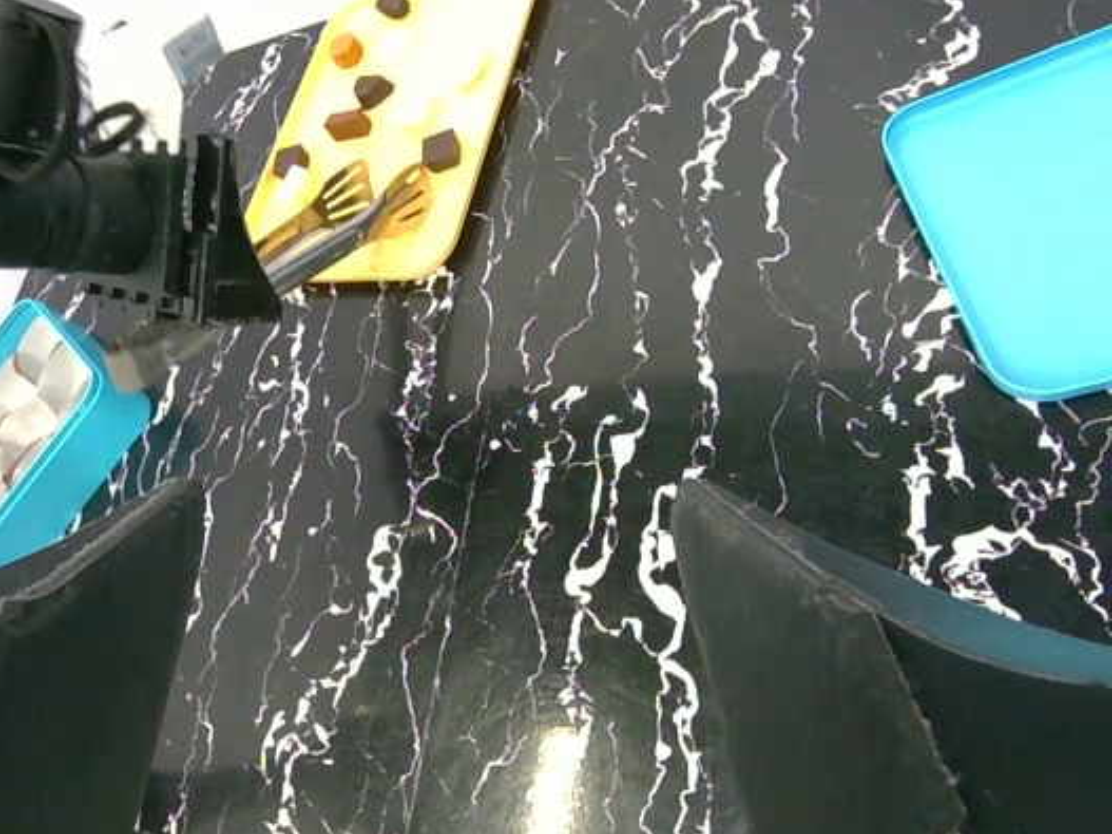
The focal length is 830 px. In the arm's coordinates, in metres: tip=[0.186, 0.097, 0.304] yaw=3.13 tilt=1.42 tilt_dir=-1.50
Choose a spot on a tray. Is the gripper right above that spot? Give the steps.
Tray: at (1001, 167)
Going straight down, the gripper lands at: (759, 720)
Offset right in the picture: about 0.171 m
Offset up in the picture: about 0.252 m
Picture right, in the arm's axes = (cos(yaw), sin(yaw)) = (cos(3.13), sin(3.13)) = (-1.000, 0.012)
Picture up, in the arm's axes = (-sin(yaw), cos(yaw)) = (-0.012, -1.000)
Move = offset right * picture right + offset up * picture up = 0.171 * (-1.000, 0.012) + 0.252 * (-0.012, -1.000) = (-0.174, -0.250) m
New position = tip + move = (0.186, 0.097) + (-0.174, -0.250) = (0.012, -0.153) m
Length of the move = sqrt((-0.174)^2 + (-0.250)^2) = 0.305 m
Lined up (within 0.02 m)? 0.305 >= 0.02, so no
